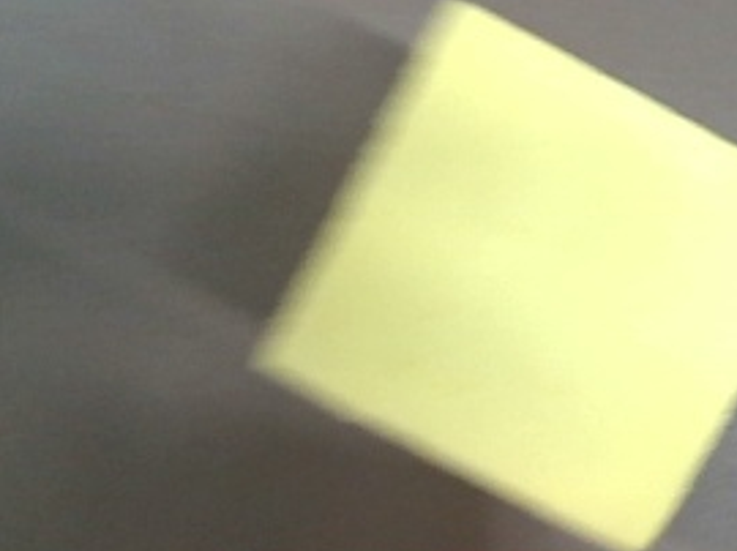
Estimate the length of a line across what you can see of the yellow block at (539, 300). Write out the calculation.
Actual size ~ 6.1 cm
Edge pixels: (450, 468), (649, 98)
Apparent size = sqrt((649 - 450)**2 + (468 - 98)**2) = 420 px
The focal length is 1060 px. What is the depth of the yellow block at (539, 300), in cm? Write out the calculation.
Distance = focal length * actual size / apparent size = 1060 * 6.1 / 420 = 15.4 cm
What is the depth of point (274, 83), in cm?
20.3
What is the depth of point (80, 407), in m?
0.209
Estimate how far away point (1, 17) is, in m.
0.202
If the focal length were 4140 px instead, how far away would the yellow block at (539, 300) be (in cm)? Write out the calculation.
Distance = focal length * actual size / apparent size = 4140 * 6.1 / 420 = 60.1 cm
